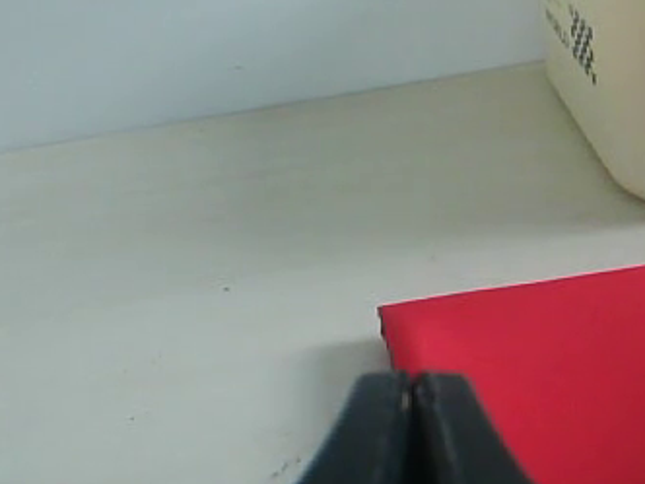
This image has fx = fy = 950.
Tell me which of the spot at pixel column 191, row 271 and the spot at pixel column 587, row 304 sits nearer to the lens.
Answer: The spot at pixel column 587, row 304
Find the real distance, not the image one, between the spot at pixel column 168, row 319 and the spot at pixel column 191, row 271.
Answer: 4.3 centimetres
Distance between the spot at pixel column 473, row 193 and the spot at pixel column 587, row 304 please
Answer: 13.7 centimetres
How far does the camera sit from the spot at pixel column 168, row 319?
Answer: 49.4 centimetres
Tell me if the spot at pixel column 323, row 125 is beyond 100 centimetres from the camera. True or false?
Answer: False
What's the camera's distance to the spot at pixel column 473, row 193?
Answer: 55.5 centimetres
What is the depth value of the spot at pixel column 414, row 220?
Answer: 53.9 centimetres
Estimate how far from the lens the spot at pixel column 443, row 275 is.
Answer: 48.8 centimetres
